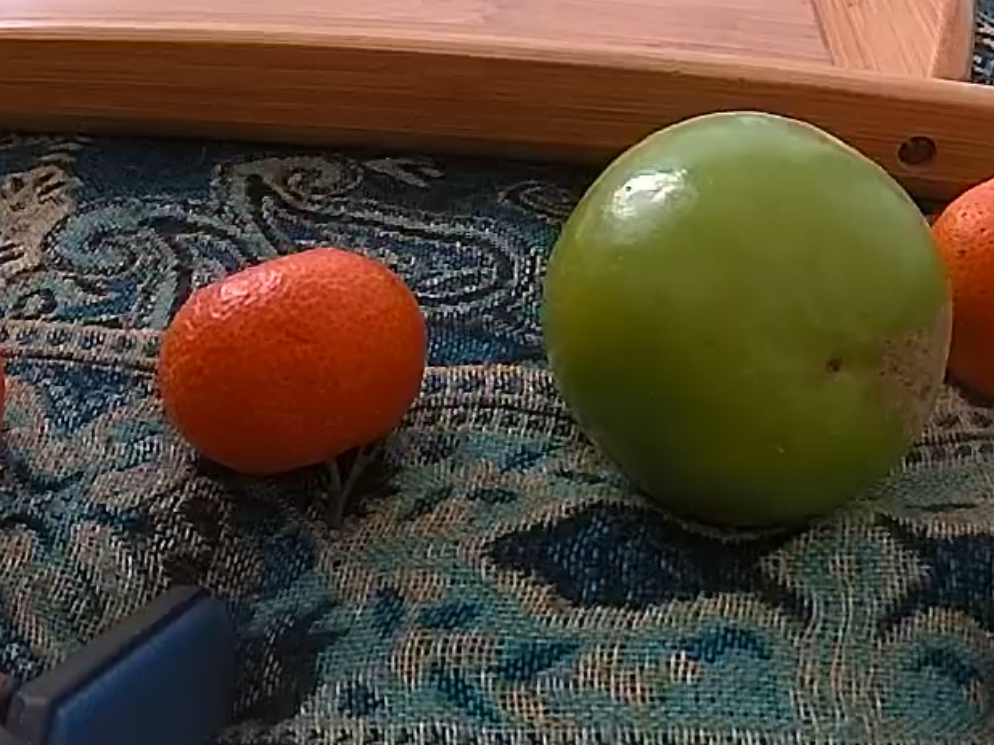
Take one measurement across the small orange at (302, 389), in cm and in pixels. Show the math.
True size ≈ 2.9 cm
Edges: (260, 264), (326, 461)
Size in pixels = √((326 − 260)² + (461 − 264)²) = 208 px
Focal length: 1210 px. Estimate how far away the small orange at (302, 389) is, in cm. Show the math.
Distance from the camera = focal length × true size / size in pixels = 1210 × 2.9 / 208 = 16.9 cm
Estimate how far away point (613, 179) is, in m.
0.164
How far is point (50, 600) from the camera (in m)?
0.144
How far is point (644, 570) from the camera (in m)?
0.154
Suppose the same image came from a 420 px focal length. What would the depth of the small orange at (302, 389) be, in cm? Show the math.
Distance from the camera = focal length × true size / size in pixels = 420 × 2.9 / 208 = 5.9 cm
